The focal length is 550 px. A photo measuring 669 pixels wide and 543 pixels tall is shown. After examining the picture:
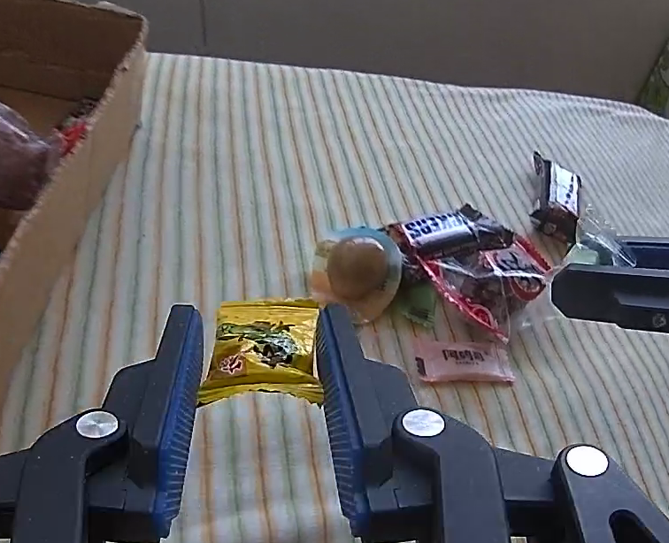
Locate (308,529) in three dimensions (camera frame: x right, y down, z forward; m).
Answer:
(-0.006, 0.087, 0.169)

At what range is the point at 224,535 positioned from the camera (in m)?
0.160

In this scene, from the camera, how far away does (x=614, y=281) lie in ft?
0.511

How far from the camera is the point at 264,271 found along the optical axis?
0.243 m

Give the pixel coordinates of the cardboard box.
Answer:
[85, 178]

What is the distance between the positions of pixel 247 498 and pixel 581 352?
18.0cm

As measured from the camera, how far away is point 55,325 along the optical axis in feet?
0.633

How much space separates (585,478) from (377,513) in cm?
3.2

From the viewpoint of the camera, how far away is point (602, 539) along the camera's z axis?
0.200ft

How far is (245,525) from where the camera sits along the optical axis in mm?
164

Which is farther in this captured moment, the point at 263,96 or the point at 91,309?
the point at 263,96

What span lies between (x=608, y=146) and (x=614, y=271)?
31.0 centimetres

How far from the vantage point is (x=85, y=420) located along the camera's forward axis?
79 mm

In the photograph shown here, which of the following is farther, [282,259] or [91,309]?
[282,259]

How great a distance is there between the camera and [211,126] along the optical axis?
0.982 ft

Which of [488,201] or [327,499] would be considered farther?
[488,201]

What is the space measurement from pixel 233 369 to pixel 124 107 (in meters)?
0.164

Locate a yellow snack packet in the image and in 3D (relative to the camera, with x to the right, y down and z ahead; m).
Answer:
[264,347], at (-0.017, 0.019, 0.134)

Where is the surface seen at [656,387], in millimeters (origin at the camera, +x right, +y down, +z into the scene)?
(173, 68, 251)

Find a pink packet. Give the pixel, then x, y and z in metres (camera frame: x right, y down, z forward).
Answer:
[463,361], at (0.056, 0.040, 0.229)

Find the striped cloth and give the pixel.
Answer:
[271, 142]
